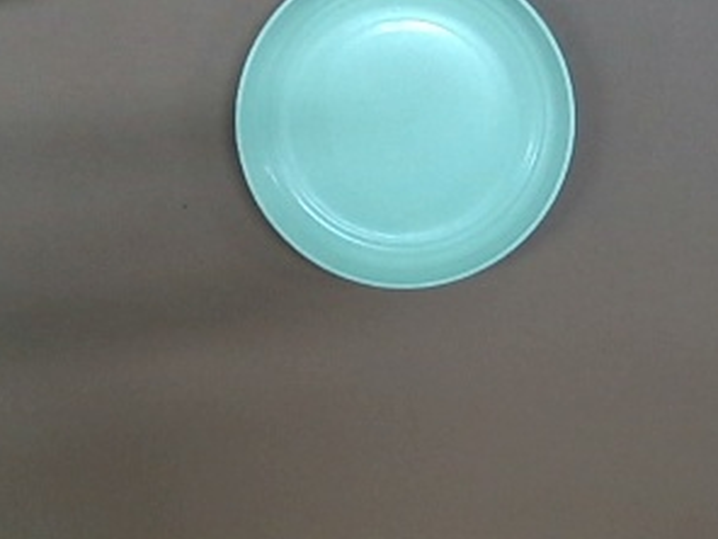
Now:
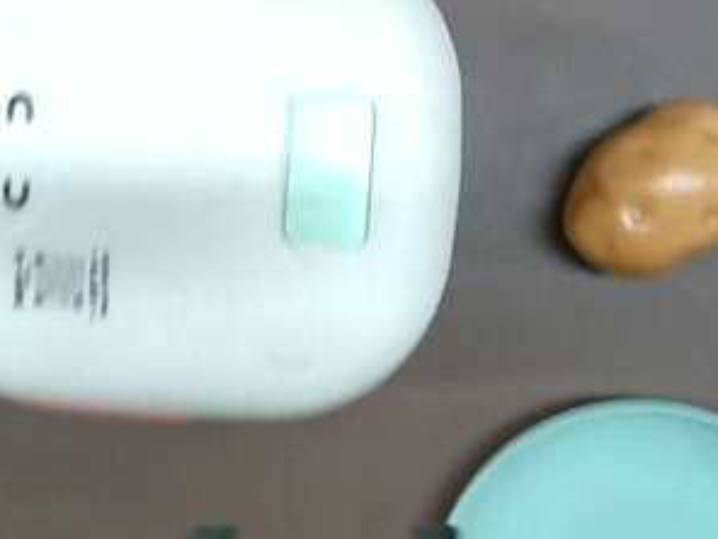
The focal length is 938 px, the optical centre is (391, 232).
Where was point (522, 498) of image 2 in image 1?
[302, 58]
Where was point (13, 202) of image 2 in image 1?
out of view
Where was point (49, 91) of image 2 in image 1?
out of view
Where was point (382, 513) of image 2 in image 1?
[195, 94]
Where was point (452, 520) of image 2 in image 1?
[244, 82]
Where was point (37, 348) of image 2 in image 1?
out of view
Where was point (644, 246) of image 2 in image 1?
out of view
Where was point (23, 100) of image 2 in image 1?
out of view
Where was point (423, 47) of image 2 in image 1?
out of view
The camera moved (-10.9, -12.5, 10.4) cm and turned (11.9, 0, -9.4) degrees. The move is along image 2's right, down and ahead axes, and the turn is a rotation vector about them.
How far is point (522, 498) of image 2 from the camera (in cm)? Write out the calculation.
Same point in image 1: (302, 58)
Lens distortion: small
Corrected for the turn = (302, 58) rotated by (-11.9, 0, 9.4) degrees = (317, 242)
Shift in y = 242 - 498 = -256 px
Pixels from centre = 242 - 232 = 10 px
Depth = (focal length * move down - pixels from centre * move ahead) / shift = (938 * (-12.5) - 10 * 10.4) / (-256) = (-11725 - 104) / (-256) = -11829 / (-256) = 46.2 cm
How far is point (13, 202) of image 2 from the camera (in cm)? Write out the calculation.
Same point in image 1: out of view, so can't triangulate
Depth: about 28.1 cm
